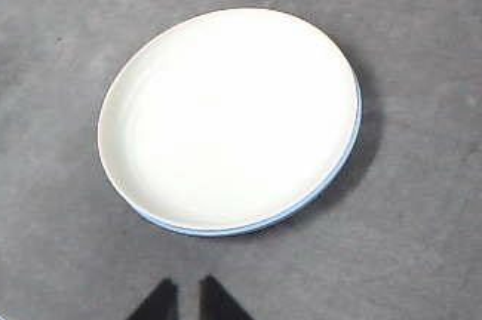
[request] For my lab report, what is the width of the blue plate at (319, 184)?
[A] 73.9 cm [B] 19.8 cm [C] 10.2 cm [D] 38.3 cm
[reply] [B]
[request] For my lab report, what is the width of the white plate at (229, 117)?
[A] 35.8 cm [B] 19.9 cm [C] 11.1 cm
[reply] [B]
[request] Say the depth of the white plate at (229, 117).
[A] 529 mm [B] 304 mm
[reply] [A]
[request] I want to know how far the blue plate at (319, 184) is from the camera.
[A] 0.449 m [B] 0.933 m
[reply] [A]
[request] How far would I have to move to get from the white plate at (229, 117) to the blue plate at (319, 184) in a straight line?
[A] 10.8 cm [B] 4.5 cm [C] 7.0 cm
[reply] [A]
